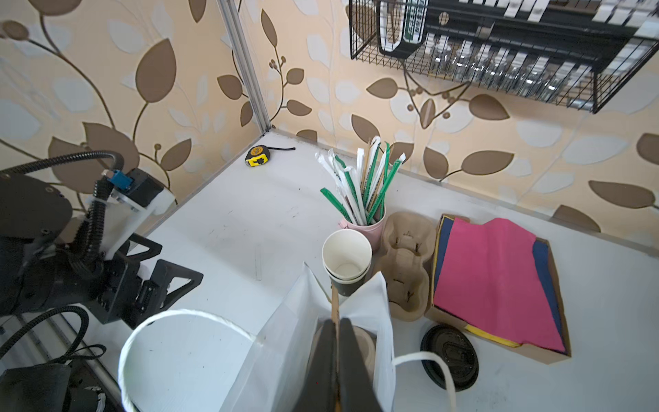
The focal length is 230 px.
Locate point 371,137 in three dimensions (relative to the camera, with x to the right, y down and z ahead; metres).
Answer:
(0.113, -0.184, 0.701)

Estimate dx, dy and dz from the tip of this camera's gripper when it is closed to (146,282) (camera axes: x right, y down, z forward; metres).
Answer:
(-0.224, 0.038, 0.178)

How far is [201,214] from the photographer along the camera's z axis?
0.67m

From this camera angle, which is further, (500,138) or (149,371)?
(500,138)

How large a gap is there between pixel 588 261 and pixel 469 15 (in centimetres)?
53.7

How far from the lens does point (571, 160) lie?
49.3 centimetres

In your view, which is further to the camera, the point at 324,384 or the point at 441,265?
the point at 441,265

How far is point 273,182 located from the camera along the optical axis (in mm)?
731

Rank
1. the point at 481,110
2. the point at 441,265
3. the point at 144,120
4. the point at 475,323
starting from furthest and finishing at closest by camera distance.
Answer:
the point at 144,120
the point at 481,110
the point at 441,265
the point at 475,323

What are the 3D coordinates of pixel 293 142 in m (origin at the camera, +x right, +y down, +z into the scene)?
(-0.152, -0.208, 0.860)

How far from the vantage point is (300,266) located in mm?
540

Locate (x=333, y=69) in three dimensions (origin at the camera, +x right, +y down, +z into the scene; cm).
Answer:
(-0.2, -33.6, 62.5)

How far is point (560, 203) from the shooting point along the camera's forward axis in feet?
1.82

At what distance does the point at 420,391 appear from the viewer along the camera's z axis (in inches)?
14.93

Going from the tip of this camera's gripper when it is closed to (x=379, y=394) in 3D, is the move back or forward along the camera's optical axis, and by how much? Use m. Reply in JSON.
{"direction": "forward", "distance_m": 0.034}

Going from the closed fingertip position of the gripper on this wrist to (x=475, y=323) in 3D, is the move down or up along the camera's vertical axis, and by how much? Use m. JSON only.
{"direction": "down", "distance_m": 0.141}

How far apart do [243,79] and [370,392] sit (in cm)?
91.3

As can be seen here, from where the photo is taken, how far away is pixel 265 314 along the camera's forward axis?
1.564 ft

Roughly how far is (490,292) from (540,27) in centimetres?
37.5

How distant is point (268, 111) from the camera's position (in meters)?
0.86

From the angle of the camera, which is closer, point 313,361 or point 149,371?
point 313,361

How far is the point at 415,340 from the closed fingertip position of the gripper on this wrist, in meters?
0.41

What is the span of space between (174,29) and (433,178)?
781mm

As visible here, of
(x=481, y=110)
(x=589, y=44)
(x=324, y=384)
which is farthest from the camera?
(x=481, y=110)

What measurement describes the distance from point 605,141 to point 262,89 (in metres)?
0.89

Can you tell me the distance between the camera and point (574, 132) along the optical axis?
460mm

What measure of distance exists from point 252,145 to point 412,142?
1.932 ft
